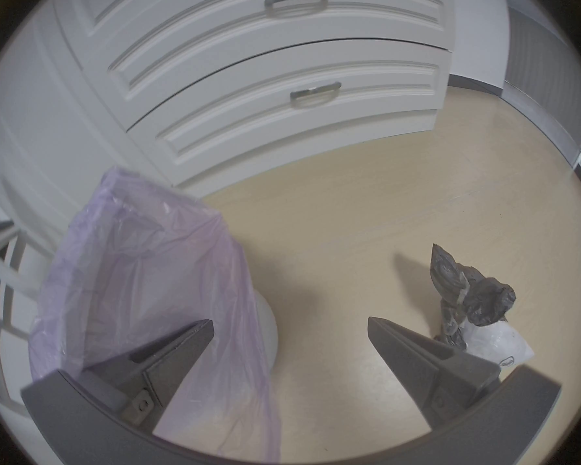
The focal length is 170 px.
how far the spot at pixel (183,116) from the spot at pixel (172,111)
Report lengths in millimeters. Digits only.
26

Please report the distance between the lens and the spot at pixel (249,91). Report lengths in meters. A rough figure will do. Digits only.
0.26

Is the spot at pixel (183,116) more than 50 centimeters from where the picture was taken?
No.

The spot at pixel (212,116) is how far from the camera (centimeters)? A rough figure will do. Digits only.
28

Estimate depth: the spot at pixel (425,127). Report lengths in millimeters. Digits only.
387

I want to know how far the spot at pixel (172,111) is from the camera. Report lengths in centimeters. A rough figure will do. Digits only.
25

